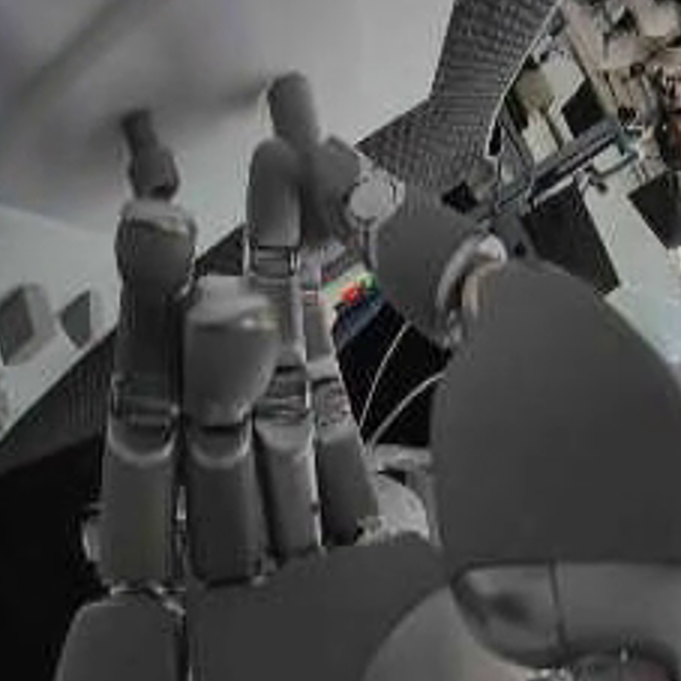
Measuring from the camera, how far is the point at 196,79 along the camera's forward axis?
0.110m

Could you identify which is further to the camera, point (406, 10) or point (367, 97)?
point (367, 97)

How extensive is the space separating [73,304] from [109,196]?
5.9cm

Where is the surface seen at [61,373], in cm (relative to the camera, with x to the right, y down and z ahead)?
(-19.9, 2.1, 25.2)

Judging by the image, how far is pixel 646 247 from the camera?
2.539m

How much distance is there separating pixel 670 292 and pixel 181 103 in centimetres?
364.2

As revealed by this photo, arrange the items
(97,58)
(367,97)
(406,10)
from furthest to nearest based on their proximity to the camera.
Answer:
1. (367,97)
2. (406,10)
3. (97,58)

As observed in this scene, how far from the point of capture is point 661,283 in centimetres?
255.6

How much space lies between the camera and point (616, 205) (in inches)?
100.22

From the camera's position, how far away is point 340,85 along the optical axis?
16.1 centimetres

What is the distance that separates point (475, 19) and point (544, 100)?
1.194 m

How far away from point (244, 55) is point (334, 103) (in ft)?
0.224

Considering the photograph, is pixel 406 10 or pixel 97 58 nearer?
pixel 97 58

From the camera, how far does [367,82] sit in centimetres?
17.3

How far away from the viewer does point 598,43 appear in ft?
5.312

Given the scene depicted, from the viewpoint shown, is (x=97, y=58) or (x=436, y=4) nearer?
(x=97, y=58)

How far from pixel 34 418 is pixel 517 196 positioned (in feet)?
3.715

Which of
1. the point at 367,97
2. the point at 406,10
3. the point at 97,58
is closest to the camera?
the point at 97,58

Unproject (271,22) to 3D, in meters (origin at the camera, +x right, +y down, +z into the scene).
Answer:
(-0.023, -0.077, 0.107)

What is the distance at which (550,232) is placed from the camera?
1095 mm

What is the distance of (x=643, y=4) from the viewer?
1202 millimetres

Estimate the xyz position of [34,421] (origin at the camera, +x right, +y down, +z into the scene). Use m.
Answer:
(-0.267, 0.059, 0.297)

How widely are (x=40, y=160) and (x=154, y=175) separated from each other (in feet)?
0.131
